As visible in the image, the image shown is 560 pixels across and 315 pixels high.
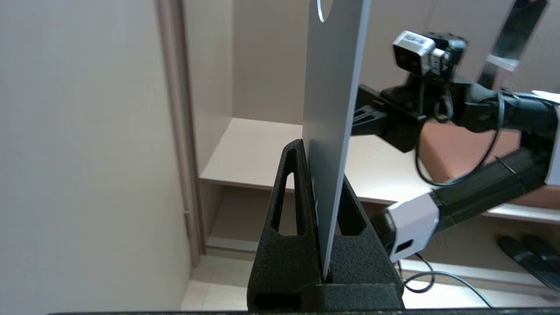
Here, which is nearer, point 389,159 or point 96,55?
point 96,55

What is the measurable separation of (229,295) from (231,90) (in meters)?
0.759

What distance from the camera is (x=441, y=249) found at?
45.57 inches

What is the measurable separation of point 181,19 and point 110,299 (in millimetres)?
615

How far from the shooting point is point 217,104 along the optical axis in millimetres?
1000

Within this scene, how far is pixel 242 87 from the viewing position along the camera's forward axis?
45.02 inches

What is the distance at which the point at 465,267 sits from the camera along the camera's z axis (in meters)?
1.099

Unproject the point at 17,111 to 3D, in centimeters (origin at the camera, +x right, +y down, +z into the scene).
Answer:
(-30.3, -5.8, 32.6)

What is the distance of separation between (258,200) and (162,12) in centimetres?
79.8

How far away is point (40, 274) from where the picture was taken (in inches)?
14.97

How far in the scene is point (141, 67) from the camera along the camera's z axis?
22.38 inches

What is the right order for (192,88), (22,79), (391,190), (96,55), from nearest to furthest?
(22,79)
(96,55)
(192,88)
(391,190)

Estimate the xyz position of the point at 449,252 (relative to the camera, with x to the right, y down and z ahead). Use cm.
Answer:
(69.0, 37.2, 114.7)

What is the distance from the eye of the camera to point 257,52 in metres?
1.062

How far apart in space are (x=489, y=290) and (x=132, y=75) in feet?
4.379

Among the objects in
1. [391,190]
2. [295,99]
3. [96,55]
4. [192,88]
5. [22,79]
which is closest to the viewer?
[22,79]

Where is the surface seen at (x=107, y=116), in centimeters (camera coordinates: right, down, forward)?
(-29.5, -7.6, 48.4)

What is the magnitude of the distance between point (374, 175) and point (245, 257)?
55.2 cm

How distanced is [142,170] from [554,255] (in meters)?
1.457

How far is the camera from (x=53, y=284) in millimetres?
404

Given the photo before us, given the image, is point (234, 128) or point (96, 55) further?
point (234, 128)

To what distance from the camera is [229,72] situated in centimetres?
108.6

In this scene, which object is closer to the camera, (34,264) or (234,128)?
(34,264)
